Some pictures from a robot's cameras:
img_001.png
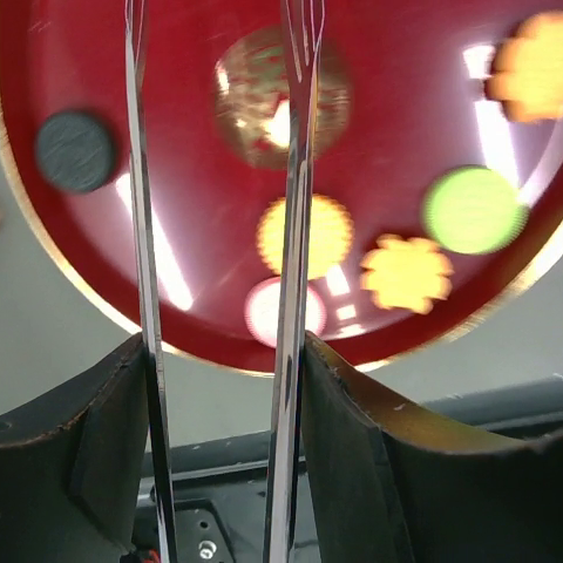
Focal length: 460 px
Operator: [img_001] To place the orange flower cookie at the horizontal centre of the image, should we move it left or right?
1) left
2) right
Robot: 1
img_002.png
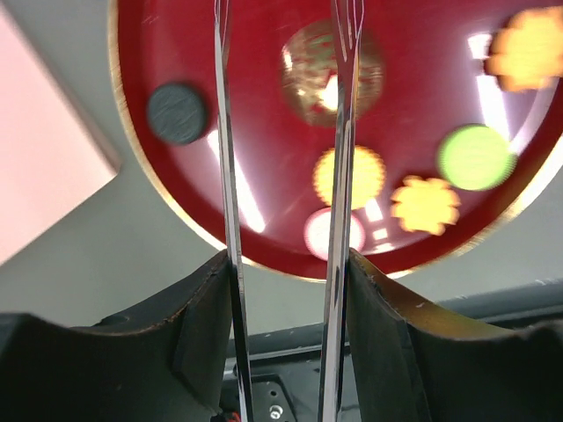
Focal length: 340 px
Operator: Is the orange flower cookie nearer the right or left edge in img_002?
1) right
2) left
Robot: 1
